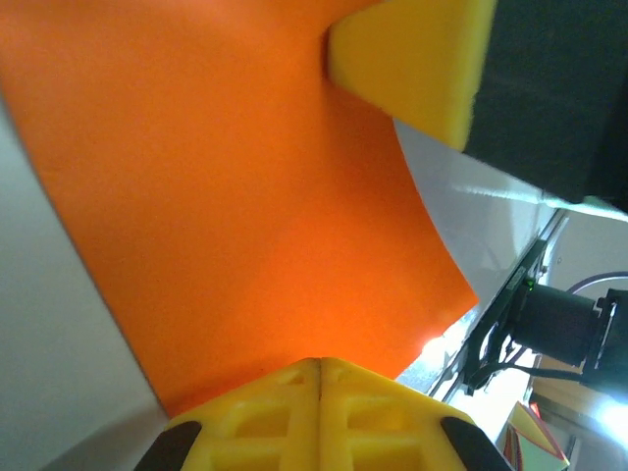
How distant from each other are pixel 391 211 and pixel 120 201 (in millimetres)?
100

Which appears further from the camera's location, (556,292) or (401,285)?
(556,292)

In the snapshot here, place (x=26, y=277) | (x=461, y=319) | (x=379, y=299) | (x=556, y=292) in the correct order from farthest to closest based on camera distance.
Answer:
(x=556, y=292) > (x=461, y=319) > (x=379, y=299) > (x=26, y=277)

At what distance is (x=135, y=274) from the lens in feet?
0.244

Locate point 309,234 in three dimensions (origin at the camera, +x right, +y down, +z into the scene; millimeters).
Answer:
(-1, 0, 112)

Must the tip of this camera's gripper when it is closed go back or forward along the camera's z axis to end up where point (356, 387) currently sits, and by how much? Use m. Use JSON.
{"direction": "back", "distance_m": 0.018}

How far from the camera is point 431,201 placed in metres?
0.174

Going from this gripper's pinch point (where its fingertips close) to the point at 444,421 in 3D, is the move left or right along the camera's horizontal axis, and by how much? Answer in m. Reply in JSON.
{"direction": "right", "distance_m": 0.020}

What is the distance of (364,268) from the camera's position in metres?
0.141

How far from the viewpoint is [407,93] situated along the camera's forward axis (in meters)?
0.086

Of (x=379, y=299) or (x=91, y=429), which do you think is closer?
(x=91, y=429)

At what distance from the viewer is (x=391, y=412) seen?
0.071 metres

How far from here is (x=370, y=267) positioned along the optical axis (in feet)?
0.473

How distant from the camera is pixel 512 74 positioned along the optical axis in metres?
0.077

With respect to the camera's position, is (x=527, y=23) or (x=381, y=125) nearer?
(x=527, y=23)

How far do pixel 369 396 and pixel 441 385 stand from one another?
0.227m

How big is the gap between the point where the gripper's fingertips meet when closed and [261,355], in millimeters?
23

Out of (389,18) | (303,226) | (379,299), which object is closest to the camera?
(389,18)

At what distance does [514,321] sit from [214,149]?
34.5 centimetres

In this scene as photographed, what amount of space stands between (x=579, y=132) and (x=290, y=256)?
74 mm

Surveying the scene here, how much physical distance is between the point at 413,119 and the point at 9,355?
8.8cm

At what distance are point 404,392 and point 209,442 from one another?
0.117ft

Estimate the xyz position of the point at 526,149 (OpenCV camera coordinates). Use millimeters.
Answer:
(46, -19, 84)

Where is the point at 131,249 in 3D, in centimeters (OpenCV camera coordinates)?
(-3.5, 0.3, 7.3)

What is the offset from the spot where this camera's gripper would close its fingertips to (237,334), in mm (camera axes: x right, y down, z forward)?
(-21, -9, 6)

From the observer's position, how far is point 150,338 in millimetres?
80

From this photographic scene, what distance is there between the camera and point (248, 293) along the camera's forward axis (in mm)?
99
